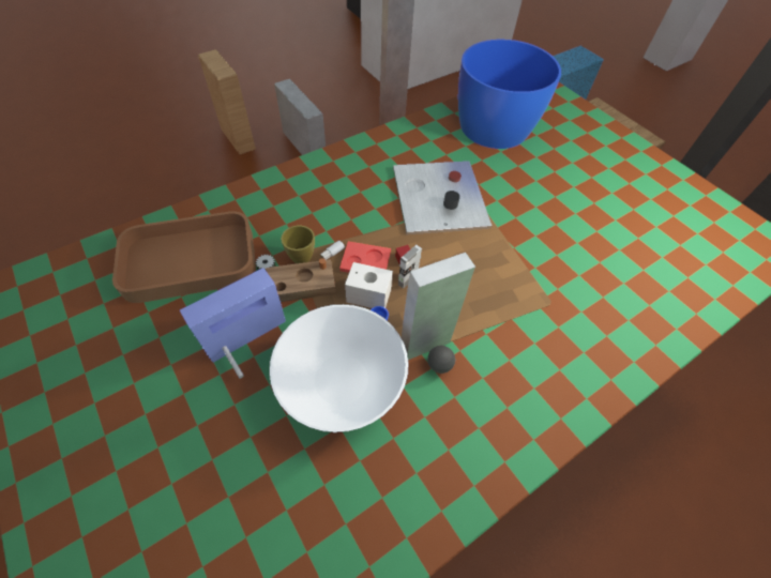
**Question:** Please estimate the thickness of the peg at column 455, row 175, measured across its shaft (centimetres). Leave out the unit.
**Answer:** 2.5

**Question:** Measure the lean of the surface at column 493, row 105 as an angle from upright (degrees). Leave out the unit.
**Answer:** 4

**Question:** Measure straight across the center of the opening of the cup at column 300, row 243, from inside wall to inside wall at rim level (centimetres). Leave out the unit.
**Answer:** 5.0

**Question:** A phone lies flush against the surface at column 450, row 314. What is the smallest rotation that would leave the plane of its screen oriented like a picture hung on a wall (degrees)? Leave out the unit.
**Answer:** 0

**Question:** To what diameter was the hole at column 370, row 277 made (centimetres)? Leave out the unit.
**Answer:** 2.3

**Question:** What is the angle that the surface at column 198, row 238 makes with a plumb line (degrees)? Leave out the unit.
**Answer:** 90

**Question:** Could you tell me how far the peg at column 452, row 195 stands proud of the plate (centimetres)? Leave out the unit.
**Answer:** 2.2

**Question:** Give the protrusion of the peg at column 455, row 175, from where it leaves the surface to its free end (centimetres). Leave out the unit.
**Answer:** 0.8

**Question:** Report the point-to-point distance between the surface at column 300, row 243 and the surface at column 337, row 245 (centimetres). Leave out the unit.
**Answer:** 6.6

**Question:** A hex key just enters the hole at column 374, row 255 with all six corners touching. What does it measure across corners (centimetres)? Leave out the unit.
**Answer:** 3.1

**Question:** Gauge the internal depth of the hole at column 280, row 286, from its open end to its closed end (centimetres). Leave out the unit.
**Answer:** 1.8

